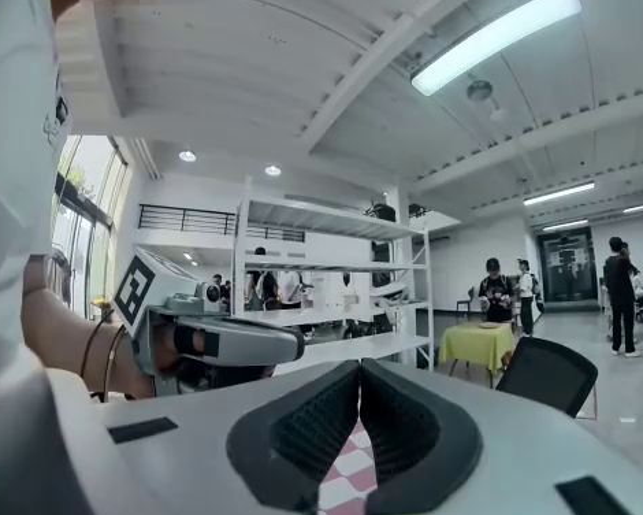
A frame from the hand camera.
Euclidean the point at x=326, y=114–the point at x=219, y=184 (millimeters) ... 6481
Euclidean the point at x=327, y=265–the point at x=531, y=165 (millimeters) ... 2910
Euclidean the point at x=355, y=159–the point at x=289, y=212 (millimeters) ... 1448
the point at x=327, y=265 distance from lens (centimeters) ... 163
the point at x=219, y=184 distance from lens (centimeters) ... 689
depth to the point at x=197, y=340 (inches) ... 6
